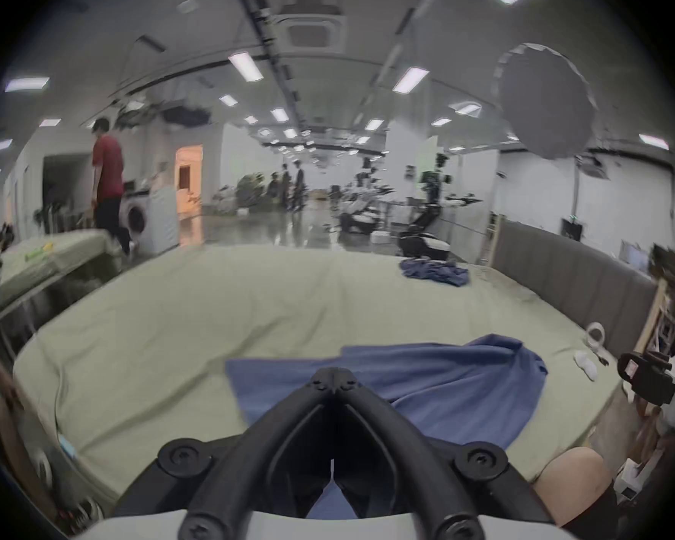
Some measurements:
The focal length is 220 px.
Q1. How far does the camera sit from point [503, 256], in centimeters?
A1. around 114.8 centimeters

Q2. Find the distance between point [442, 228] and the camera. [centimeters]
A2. around 381.6 centimeters

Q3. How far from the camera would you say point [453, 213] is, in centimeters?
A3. around 339.3 centimeters

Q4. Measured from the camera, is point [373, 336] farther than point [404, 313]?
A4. no

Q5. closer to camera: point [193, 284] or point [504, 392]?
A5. point [504, 392]

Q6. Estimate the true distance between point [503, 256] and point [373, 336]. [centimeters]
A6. around 122.7 centimeters

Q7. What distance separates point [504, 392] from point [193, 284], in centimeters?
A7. around 89.5 centimeters

